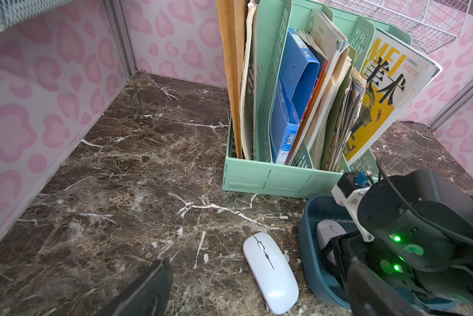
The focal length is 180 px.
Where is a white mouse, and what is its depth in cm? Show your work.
Location: (273, 276)
Edges: (256, 280), (288, 264)
Apparent span = √((288 - 256)² + (280 - 264)²) = 36 px
True span ≈ 5.5 cm
Depth = focal length × true span / apparent span = 180 × 5.5 / 36 = 27.5 cm
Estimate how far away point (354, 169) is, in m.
0.450
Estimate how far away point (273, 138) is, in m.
0.355
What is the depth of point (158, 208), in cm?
32.8
